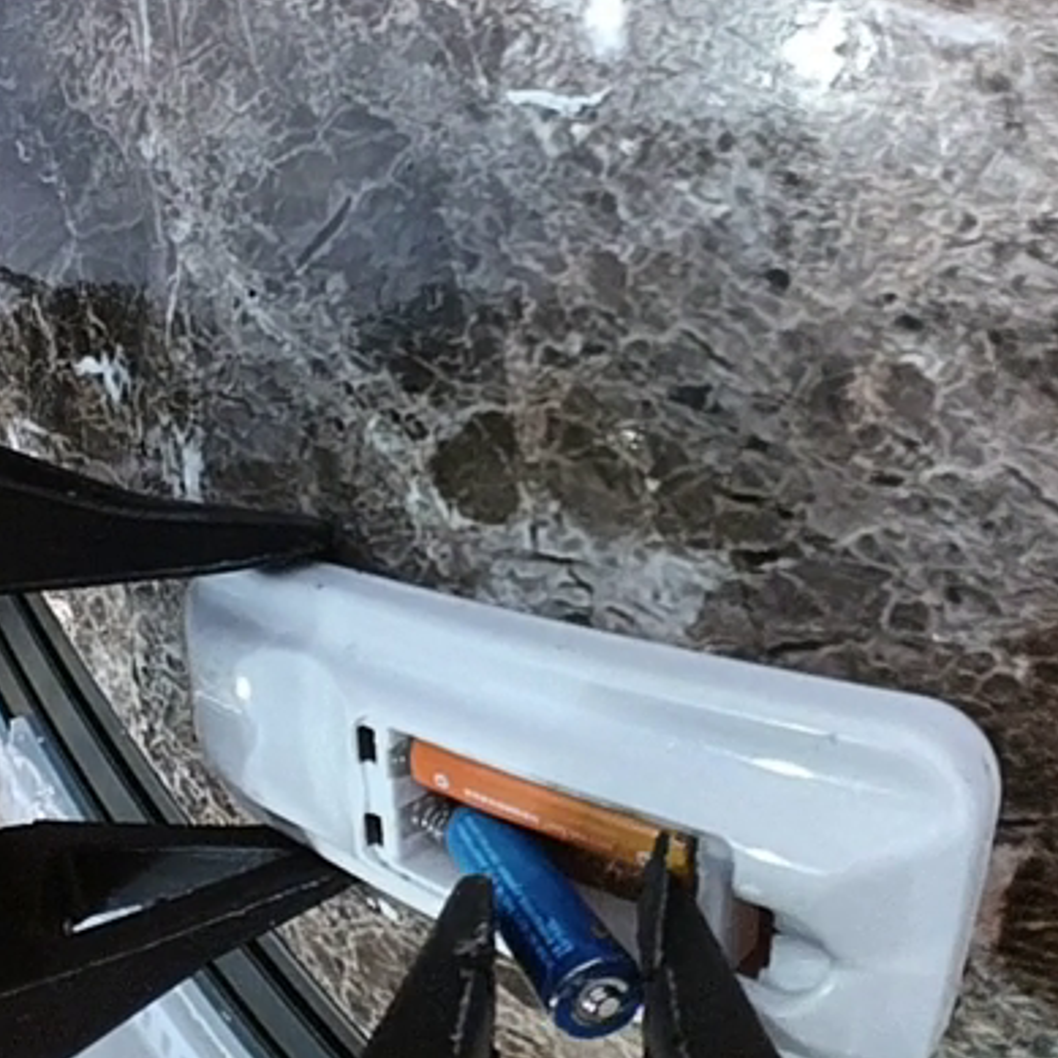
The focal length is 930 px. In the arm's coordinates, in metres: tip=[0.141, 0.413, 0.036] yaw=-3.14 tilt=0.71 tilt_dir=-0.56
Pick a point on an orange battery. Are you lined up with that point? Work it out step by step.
Orange battery: pixel (580, 825)
Where the gripper would land, going straight down: (568, 912)
Gap right in the image ≈ -0.003 m
Gap up in the image ≈ 0.007 m
Image right, in the arm's axes = (cos(yaw), sin(yaw)) = (cos(-3.14), sin(-3.14)) = (-1.000, -0.002)
Image up, in the arm's axes = (-sin(yaw), cos(yaw)) = (0.002, -1.000)
Move = gap right * image right + gap up * image up = -0.003 * (-1.000, -0.002) + 0.007 * (0.002, -1.000) = (0.003, -0.007) m
Target = tip + move = (0.141, 0.413) + (0.003, -0.007) = (0.144, 0.406) m
Distance to move = sqrt(0.003^2 + (-0.007)^2) = 0.008 m
Lined up (within 0.02 m)? 0.008 < 0.02, so yes
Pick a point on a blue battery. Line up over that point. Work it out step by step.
Blue battery: pixel (586, 980)
Where the gripper would land, going straight down: (568, 912)
Gap right in the image ≈ 0.006 m
Gap up in the image ≈ -0.004 m
Image right, in the arm's axes = (cos(yaw), sin(yaw)) = (cos(-3.14), sin(-3.14)) = (-1.000, -0.002)
Image up, in the arm's axes = (-sin(yaw), cos(yaw)) = (0.002, -1.000)
Move = gap right * image right + gap up * image up = 0.006 * (-1.000, -0.002) + (-0.004) * (0.002, -1.000) = (-0.006, 0.004) m
Target = tip + move = (0.141, 0.413) + (-0.006, 0.004) = (0.135, 0.417) m
Distance to move = sqrt((-0.006)^2 + 0.004^2) = 0.007 m
Lined up before moving (within 0.02 m)? 0.007 < 0.02, so yes
